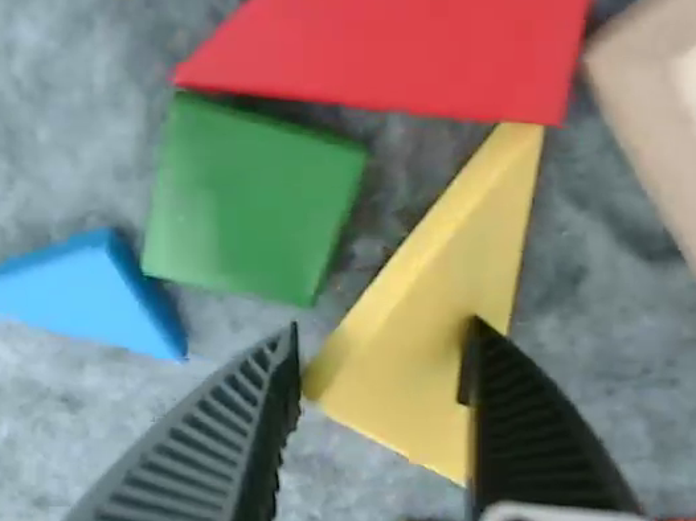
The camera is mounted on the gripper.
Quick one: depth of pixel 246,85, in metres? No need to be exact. Approx. 0.10 meters
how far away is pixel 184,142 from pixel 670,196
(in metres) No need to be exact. Approx. 0.09 meters
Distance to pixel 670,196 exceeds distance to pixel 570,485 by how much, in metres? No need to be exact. Approx. 0.03 meters
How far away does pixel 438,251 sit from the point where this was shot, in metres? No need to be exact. Approx. 0.12 meters
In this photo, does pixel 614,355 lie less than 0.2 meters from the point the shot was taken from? Yep
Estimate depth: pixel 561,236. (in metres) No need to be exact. Approx. 0.12 meters
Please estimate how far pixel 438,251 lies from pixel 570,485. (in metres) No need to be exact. Approx. 0.05 meters
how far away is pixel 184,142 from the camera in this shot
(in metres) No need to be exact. Approx. 0.11 meters
